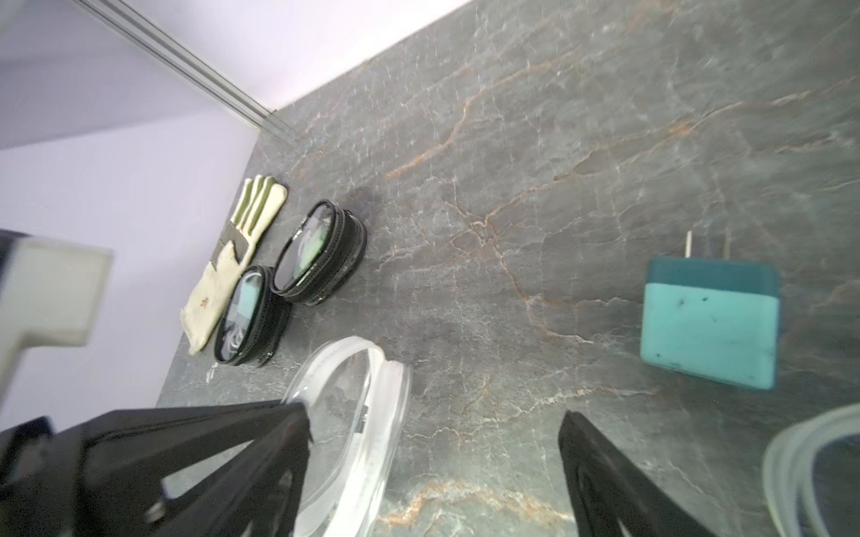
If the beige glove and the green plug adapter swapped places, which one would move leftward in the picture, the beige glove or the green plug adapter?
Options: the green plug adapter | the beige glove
the green plug adapter
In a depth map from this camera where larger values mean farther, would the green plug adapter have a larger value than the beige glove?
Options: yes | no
no
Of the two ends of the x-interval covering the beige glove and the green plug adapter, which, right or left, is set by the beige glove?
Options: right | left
left
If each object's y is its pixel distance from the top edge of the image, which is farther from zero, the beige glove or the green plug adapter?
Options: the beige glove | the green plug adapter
the green plug adapter
